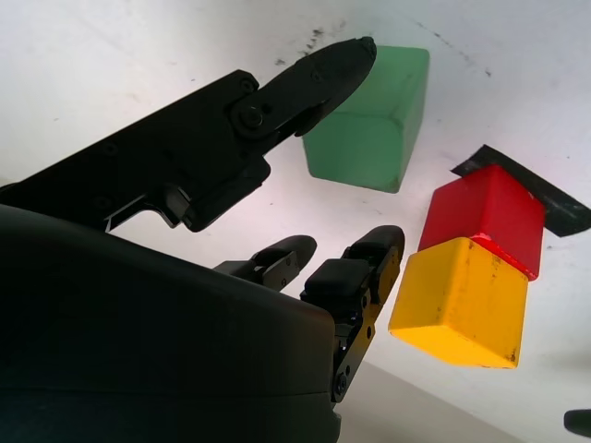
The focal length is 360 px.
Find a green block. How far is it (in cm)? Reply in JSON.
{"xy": [368, 119], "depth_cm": 14.6}
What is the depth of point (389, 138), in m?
0.150
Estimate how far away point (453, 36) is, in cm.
15.6
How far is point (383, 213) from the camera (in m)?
0.286
